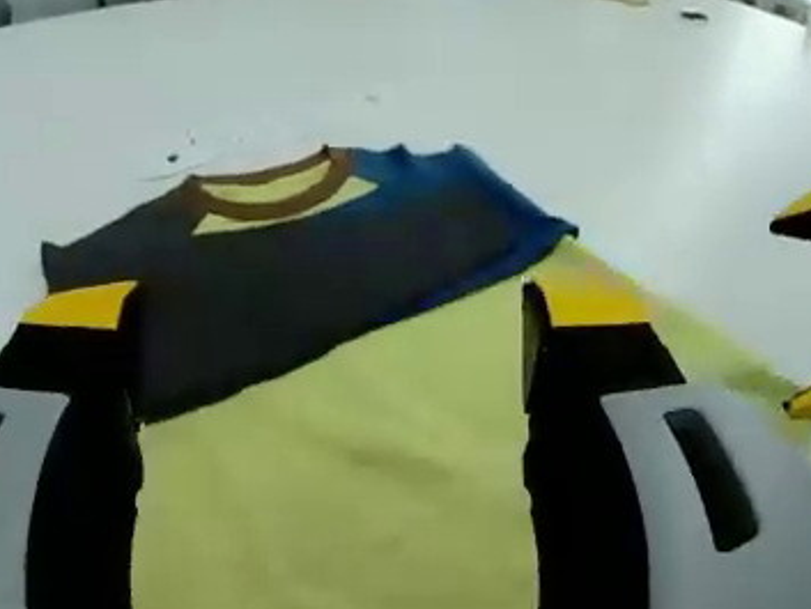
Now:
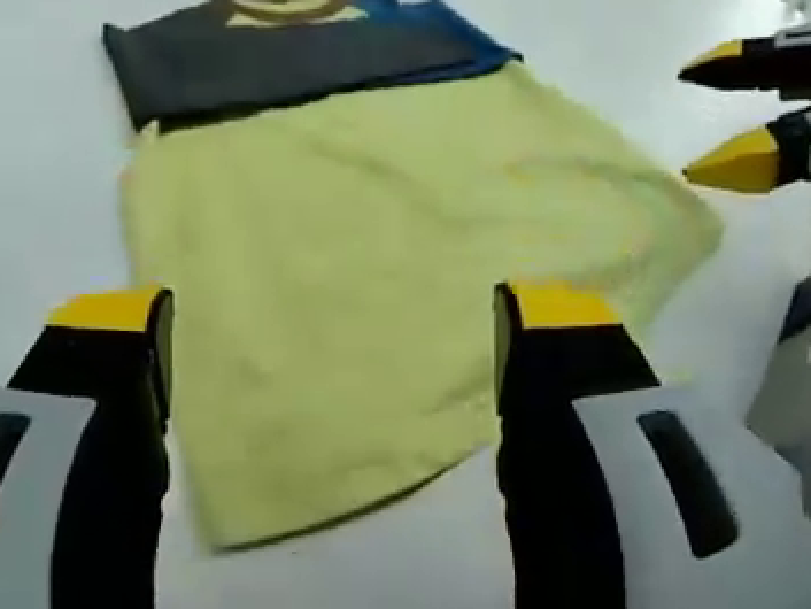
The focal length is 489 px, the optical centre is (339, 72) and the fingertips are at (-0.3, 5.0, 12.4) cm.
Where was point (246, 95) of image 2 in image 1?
[223, 368]
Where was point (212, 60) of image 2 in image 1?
[177, 307]
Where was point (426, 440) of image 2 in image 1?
out of view
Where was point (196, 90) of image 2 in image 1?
[157, 366]
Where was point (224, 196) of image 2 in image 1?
[203, 528]
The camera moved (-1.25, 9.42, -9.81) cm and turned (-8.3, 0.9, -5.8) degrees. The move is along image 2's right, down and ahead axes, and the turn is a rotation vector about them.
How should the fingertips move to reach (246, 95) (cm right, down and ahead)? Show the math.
In image 1: (223, 368)
Lens distortion: too large to triangulate
Depth ~ 32.4 cm
Right of the camera = (x - centre x) * depth / focal length = (246 - 339) * 32.4 / 489 = -6.2 cm
Down from the camera = (y - centre y) * depth / focal length = (95 - 72) * 32.4 / 489 = 1.5 cm
From the fingertips = (right, down, depth) - fingertips = (-6.2, 1.5, 32.4) - (-0.3, 5.0, 12.4) = (-5.9, -3.5, 20.0) cm
Between the fingers? no
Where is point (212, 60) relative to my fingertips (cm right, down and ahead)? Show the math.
In image 1: (177, 307)
Lens distortion: too large to triangulate
Depth ~ 35.9 cm
Right of the camera ~ -9.6 cm
Down from the camera ~ -0.9 cm
From the fingertips = (right, down, depth) - fingertips = (-9.6, -0.9, 35.9) - (-0.3, 5.0, 12.4) = (-9.3, -5.9, 23.5) cm
Between the fingers? no
